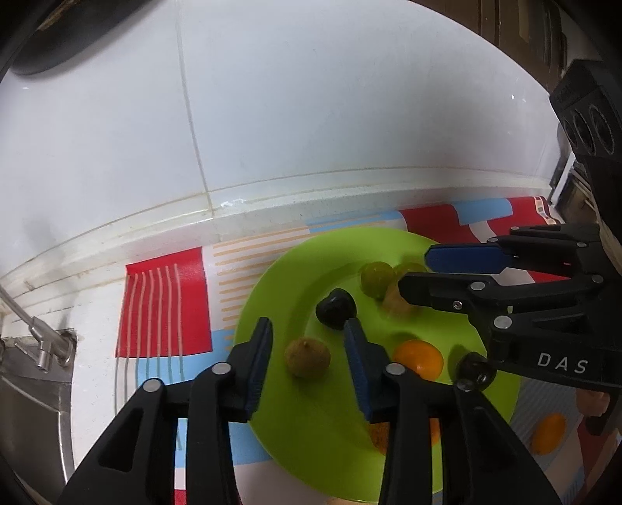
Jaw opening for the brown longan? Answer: ~2.7 cm.
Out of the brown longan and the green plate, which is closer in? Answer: The brown longan.
